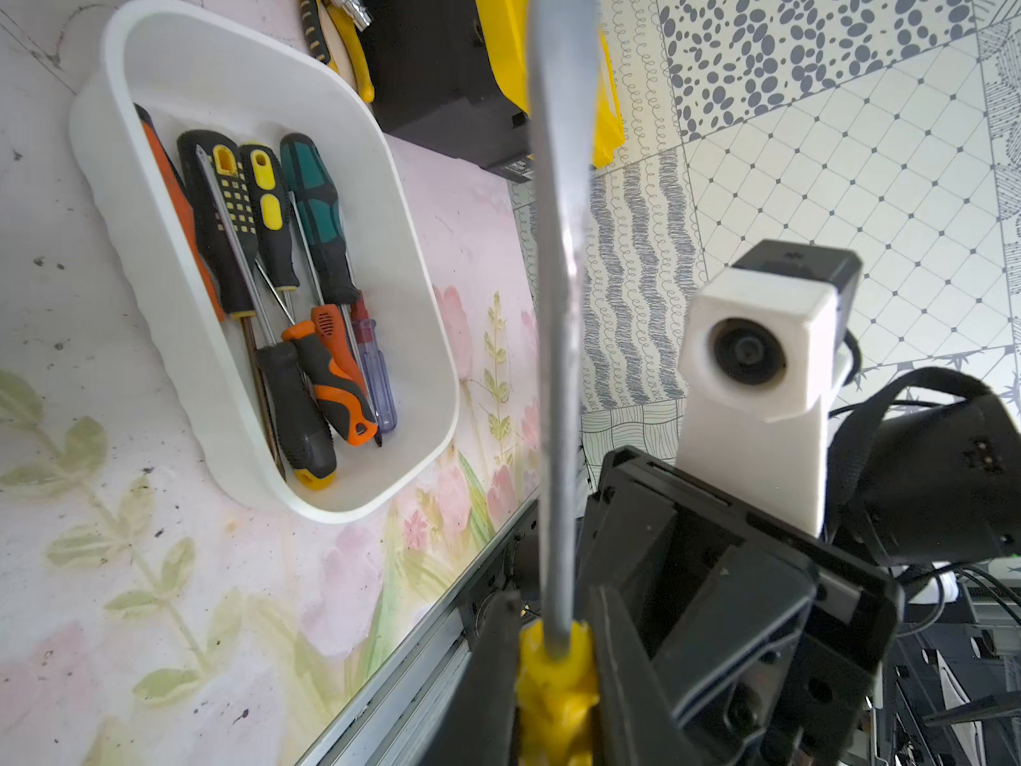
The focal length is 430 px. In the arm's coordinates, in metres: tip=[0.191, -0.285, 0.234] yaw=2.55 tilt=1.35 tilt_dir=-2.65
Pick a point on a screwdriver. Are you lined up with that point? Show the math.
Screwdriver: at (261, 168)
Where the gripper would land if it went straight down: (72, 639)
Error right in the image: about -0.033 m, after correcting for the viewing angle (in raw pixels, the point is right of the landing spot)
Error up in the image: about 0.230 m
Image right, in the arm's axes = (cos(yaw), sin(yaw)) = (cos(2.55), sin(2.55)) = (-0.830, 0.558)
Image up, in the arm's axes = (-sin(yaw), cos(yaw)) = (-0.558, -0.830)
Move = error right * image right + error up * image up = -0.033 * (-0.830, 0.558) + 0.230 * (-0.558, -0.830) = (-0.101, -0.209) m
Goal = tip + move = (0.191, -0.285) + (-0.101, -0.209) = (0.090, -0.494) m
Distance to move = sqrt((-0.101)^2 + (-0.209)^2) = 0.232 m
Lined up (within 0.02 m)? 0.232 >= 0.02, so no
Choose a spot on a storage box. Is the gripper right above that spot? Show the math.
Storage box: at (189, 65)
Where the gripper would land if it went straight down: (72, 639)
Error right in the image: about -0.083 m, after correcting for the viewing angle (in raw pixels, the point is right of the landing spot)
Error up in the image: about 0.236 m
Image right, in the arm's axes = (cos(yaw), sin(yaw)) = (cos(2.55), sin(2.55)) = (-0.830, 0.558)
Image up, in the arm's axes = (-sin(yaw), cos(yaw)) = (-0.558, -0.830)
Move = error right * image right + error up * image up = -0.083 * (-0.830, 0.558) + 0.236 * (-0.558, -0.830) = (-0.063, -0.242) m
Goal = tip + move = (0.191, -0.285) + (-0.063, -0.242) = (0.128, -0.527) m
Distance to move = sqrt((-0.063)^2 + (-0.242)^2) = 0.250 m
Lined up (within 0.02 m)? 0.250 >= 0.02, so no
